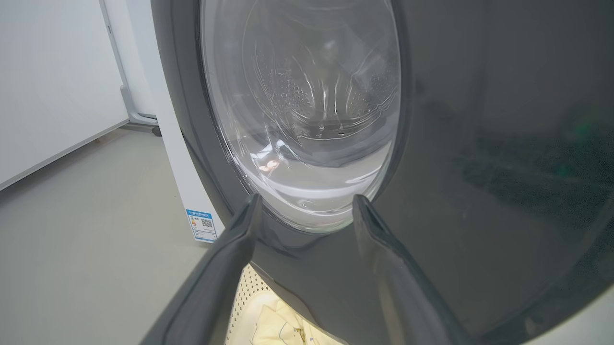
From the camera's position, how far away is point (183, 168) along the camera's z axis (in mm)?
479

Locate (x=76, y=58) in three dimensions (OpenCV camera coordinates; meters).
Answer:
(-0.868, -0.413, 0.856)

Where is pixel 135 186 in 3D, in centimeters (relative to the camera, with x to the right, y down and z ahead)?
(-60.5, 6.9, 82.8)

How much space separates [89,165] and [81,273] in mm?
552

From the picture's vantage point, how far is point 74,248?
601 millimetres

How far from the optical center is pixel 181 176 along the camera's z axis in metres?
0.494

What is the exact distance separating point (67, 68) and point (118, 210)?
587mm

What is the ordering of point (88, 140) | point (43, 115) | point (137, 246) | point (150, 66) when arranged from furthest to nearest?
point (88, 140) > point (43, 115) > point (137, 246) > point (150, 66)

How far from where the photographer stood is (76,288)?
51.6cm

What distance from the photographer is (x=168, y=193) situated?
2.643ft

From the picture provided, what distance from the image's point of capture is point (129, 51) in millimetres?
1012

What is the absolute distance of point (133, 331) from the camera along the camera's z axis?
45.4 cm

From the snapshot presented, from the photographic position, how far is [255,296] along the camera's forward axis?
50.6 centimetres

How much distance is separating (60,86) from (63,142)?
0.672 feet

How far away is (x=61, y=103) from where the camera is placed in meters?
0.824

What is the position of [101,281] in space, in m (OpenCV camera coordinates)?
(-0.479, 0.270, 0.535)

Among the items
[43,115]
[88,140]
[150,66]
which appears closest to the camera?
[150,66]

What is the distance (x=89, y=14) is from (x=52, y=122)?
449 mm

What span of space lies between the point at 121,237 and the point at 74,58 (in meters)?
0.734

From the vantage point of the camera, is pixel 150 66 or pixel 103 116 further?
pixel 103 116

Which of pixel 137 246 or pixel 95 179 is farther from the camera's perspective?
pixel 95 179

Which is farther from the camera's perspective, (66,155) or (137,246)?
(66,155)

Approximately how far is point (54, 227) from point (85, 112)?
50.6 centimetres
